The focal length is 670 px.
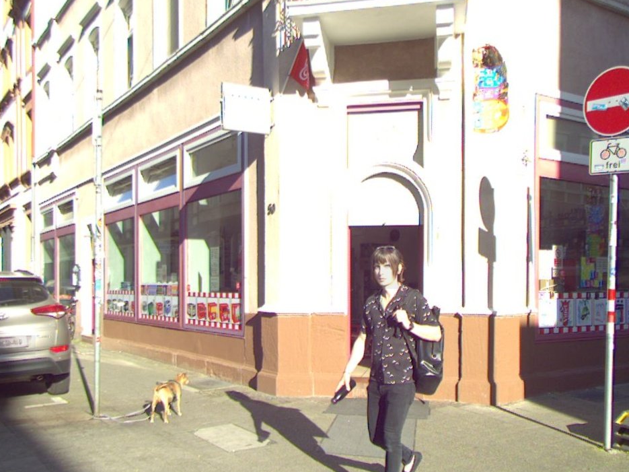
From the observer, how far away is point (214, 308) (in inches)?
399

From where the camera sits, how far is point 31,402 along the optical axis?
814 cm

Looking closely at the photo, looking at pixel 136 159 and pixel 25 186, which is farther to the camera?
pixel 25 186

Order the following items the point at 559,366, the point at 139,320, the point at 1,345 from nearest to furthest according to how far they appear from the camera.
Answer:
the point at 1,345 → the point at 559,366 → the point at 139,320

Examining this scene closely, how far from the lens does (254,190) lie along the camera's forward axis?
360 inches

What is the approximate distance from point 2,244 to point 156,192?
1595cm

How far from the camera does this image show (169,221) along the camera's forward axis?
13218 mm

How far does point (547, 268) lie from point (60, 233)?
1373 centimetres

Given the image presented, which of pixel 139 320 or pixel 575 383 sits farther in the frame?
pixel 139 320

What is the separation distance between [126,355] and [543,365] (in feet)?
25.6

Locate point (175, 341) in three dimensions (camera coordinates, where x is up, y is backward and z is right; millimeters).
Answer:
(-1741, -11250, -2382)

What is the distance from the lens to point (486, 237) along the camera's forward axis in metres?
7.98

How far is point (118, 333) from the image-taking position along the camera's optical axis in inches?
543

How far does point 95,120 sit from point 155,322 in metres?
5.81

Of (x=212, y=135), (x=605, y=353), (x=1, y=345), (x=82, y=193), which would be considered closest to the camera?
(x=1, y=345)

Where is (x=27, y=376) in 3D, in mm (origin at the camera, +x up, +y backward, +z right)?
(-1662, -8026, -3550)

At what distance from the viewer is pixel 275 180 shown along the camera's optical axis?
28.1 ft

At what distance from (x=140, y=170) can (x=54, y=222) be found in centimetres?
699

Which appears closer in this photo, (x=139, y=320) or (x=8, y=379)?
(x=8, y=379)

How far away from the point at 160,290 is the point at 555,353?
22.3ft

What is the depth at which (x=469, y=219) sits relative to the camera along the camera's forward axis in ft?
26.3

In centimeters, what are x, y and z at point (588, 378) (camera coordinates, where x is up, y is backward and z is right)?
(-180, -883, 359)

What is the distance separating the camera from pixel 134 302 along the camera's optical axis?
43.0 ft
